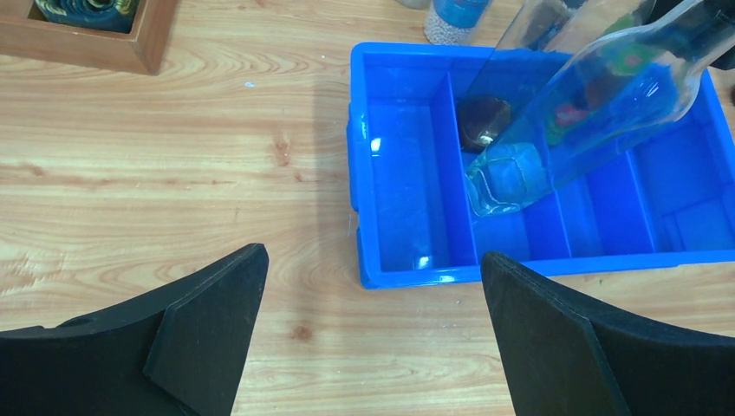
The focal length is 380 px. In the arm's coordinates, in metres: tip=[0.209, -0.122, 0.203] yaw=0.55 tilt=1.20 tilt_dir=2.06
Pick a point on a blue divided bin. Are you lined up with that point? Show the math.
Blue divided bin: pixel (644, 216)
Where the gripper would land if lowered vertically: (339, 301)
Error right in the picture: about 0.262 m
Error up in the picture: about 0.077 m
Picture right, in the arm's axes = (cos(yaw), sin(yaw)) = (cos(0.55), sin(0.55)) = (0.853, 0.523)
Picture up, in the arm's axes = (-sin(yaw), cos(yaw)) = (-0.523, 0.853)
Move = error right * picture right + error up * picture up = 0.262 * (0.853, 0.523) + 0.077 * (-0.523, 0.853) = (0.183, 0.203) m
New position = tip + move = (0.209, -0.122) + (0.183, 0.203) = (0.392, 0.081) m
Distance to move = sqrt(0.183^2 + 0.203^2) = 0.273 m
Lined up (within 0.02 m)? 0.273 >= 0.02, so no
